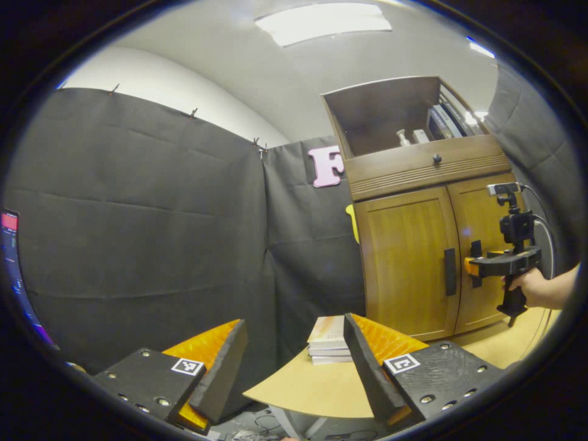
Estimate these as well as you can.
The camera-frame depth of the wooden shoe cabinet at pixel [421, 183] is 52.0 centimetres.
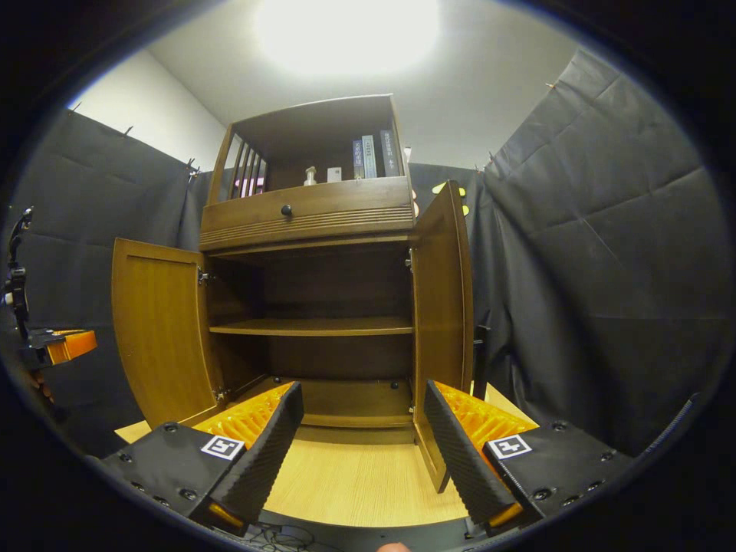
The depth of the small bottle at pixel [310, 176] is 78.4 centimetres.
